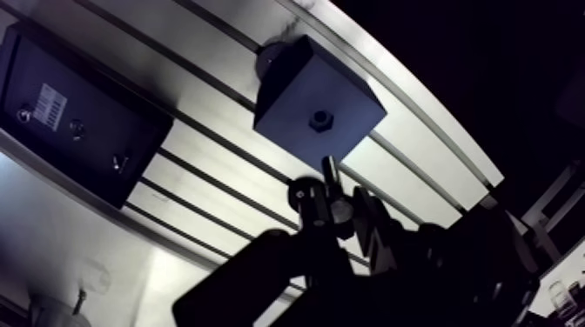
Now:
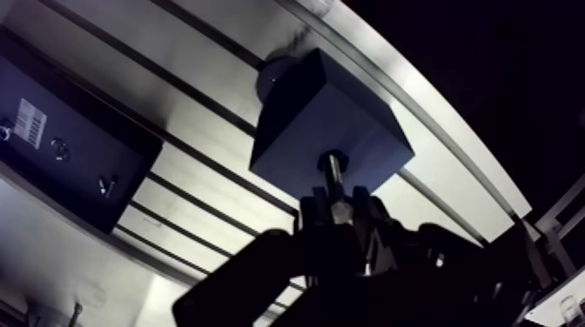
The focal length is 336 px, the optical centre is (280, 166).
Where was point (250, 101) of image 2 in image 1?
[250, 80]
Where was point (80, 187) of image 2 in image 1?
[94, 165]
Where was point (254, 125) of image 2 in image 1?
[254, 101]
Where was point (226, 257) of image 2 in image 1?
[227, 230]
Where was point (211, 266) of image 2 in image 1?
[214, 240]
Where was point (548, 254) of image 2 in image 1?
[537, 247]
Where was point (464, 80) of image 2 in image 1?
[445, 78]
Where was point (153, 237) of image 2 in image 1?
[160, 213]
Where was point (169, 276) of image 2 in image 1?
[174, 252]
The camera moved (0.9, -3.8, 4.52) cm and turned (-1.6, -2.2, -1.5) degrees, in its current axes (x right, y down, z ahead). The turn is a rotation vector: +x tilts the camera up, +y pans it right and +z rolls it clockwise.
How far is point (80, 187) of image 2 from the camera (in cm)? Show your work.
In image 1: (94, 165)
Lens distortion: too large to triangulate
Depth by eye ~ 30.8 cm
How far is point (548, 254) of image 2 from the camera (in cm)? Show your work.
In image 1: (537, 247)
Lens distortion: too large to triangulate
Depth by eye ~ 175.1 cm
